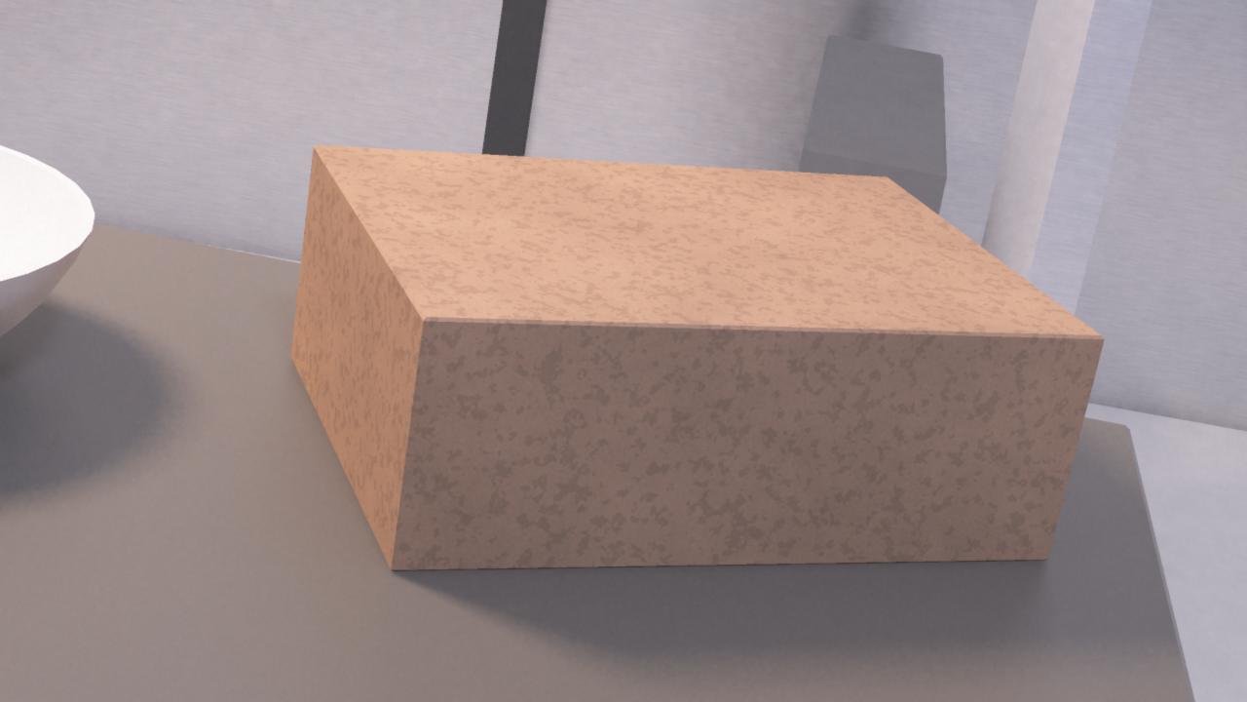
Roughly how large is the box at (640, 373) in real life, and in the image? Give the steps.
True span ≈ 23.3 cm
Edges: (291, 354), (1089, 399)
Span in pixels = √((1089 - 291)² + (399 - 354)²) = 799 px
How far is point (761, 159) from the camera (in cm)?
273.3
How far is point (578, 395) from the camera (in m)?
0.52
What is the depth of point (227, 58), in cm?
275.0
